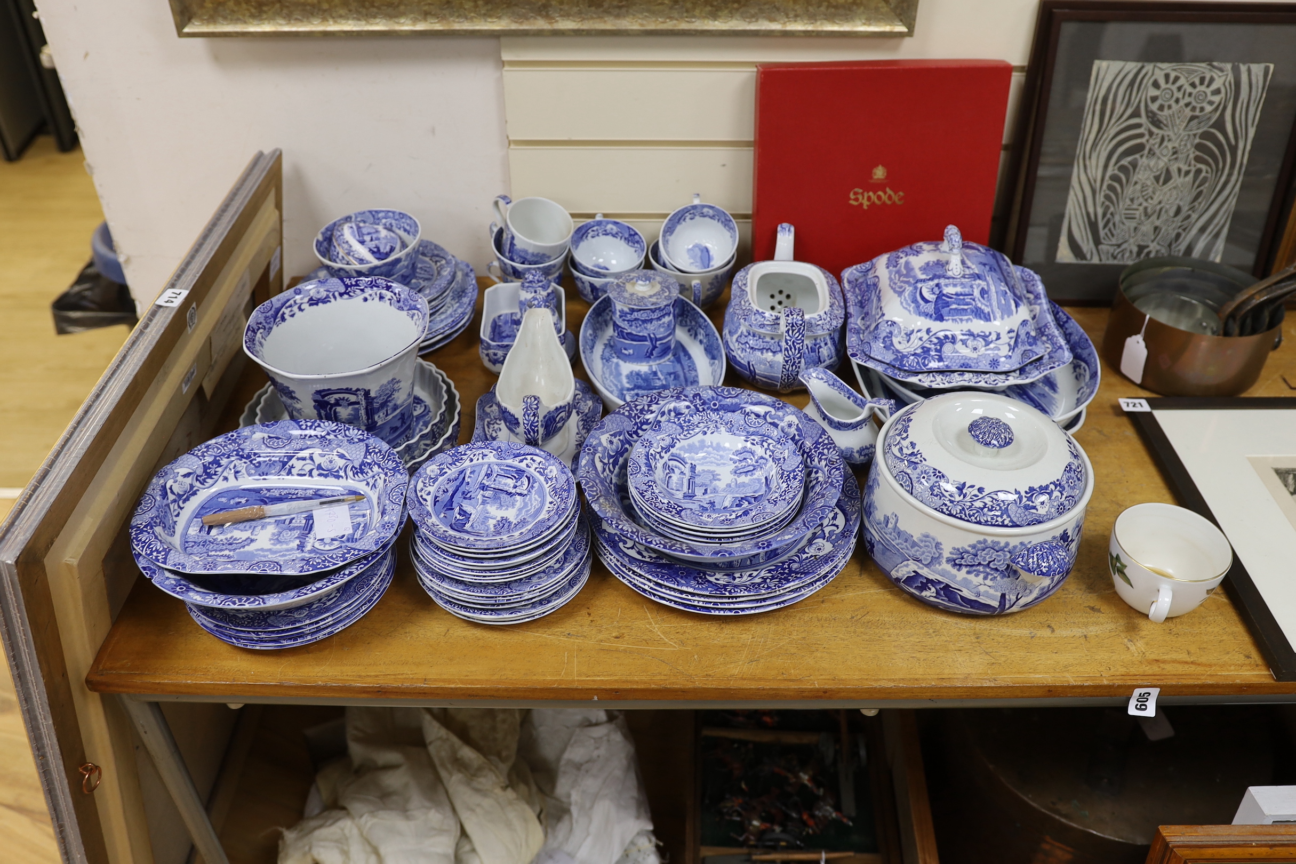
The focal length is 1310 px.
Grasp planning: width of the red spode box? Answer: Probably around 0.31 m.
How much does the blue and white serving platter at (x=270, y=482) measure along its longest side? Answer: Roughly 0.27 m at its longest.
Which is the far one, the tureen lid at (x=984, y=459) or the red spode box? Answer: The red spode box is further away.
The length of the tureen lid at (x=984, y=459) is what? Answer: 0.19 m or so.
